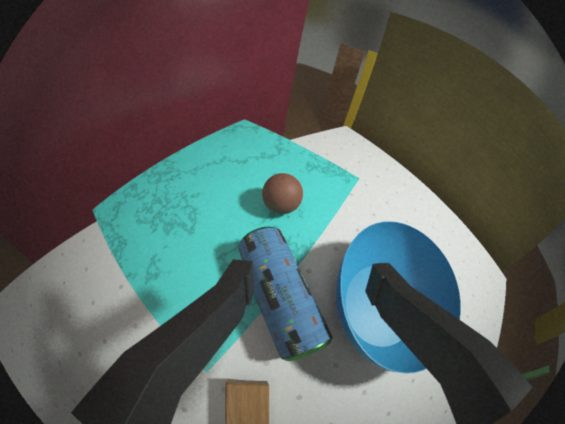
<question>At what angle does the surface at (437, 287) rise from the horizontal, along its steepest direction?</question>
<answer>approx. 62°</answer>
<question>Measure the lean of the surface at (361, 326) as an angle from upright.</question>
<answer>approx. 90°</answer>
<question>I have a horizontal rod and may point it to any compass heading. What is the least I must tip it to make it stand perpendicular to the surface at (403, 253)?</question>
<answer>approx. 35°</answer>
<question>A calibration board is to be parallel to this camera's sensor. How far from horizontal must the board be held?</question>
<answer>approx. 39°</answer>
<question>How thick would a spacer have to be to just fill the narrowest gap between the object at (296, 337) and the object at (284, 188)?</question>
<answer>approx. 36 mm</answer>
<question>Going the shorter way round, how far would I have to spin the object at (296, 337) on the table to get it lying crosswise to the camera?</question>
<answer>approx. 67°</answer>
